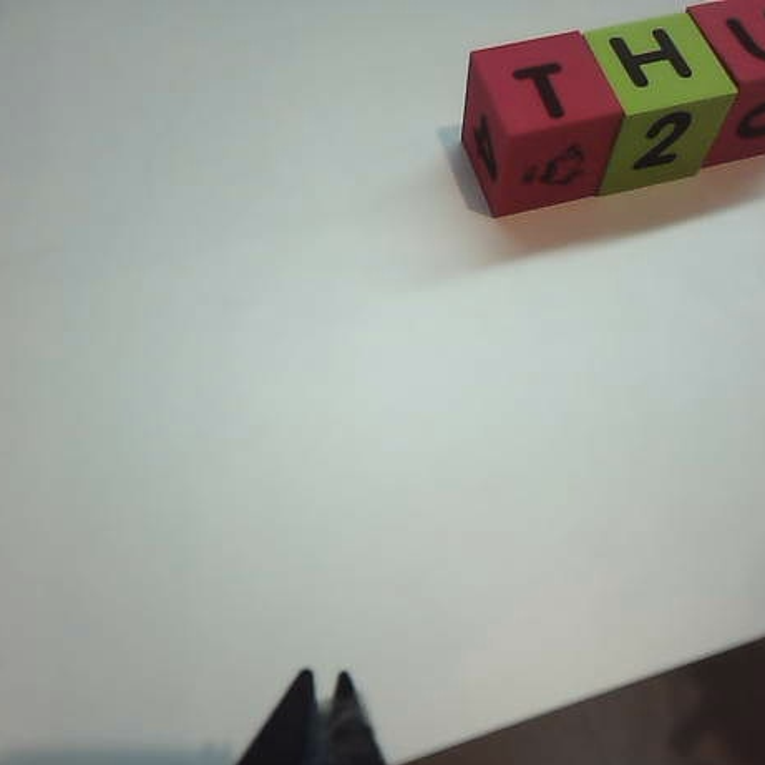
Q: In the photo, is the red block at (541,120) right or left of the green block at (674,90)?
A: left
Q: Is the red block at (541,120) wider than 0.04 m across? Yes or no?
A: yes
